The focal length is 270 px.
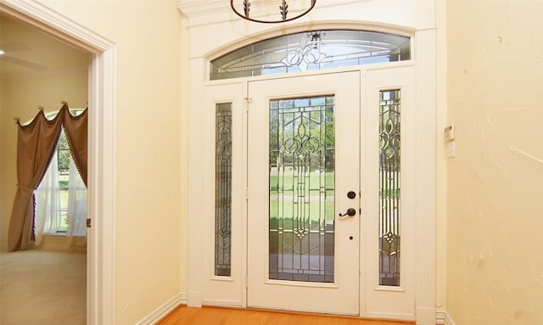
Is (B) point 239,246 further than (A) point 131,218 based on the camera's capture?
Yes

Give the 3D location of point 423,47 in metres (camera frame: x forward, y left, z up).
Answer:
(2.25, -1.29, 0.97)

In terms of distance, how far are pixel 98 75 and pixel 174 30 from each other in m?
1.05

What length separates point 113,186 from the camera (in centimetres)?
191

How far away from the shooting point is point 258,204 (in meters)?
2.56

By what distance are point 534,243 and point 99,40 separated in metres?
2.68

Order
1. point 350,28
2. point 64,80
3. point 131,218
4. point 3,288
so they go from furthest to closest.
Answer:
1. point 64,80
2. point 3,288
3. point 350,28
4. point 131,218

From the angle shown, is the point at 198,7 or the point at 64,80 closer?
the point at 198,7

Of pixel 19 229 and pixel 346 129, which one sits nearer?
pixel 346 129

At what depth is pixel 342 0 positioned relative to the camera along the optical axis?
240 cm

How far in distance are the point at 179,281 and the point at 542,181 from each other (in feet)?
9.18

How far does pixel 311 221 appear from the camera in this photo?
2486 mm

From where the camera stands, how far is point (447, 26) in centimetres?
220

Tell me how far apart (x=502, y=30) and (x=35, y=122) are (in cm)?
519

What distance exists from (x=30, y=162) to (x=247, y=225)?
11.7ft

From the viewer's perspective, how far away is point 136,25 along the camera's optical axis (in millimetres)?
2143

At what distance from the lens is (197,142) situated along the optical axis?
267cm

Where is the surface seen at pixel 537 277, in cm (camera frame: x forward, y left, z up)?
(115, -114, -49)

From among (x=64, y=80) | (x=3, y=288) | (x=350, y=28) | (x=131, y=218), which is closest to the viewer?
(x=131, y=218)

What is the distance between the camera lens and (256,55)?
8.85 ft

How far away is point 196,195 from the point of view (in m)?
2.66

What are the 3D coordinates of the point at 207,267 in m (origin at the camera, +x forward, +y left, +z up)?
(2.63, 0.63, -1.04)

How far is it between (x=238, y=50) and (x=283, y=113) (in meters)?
0.84
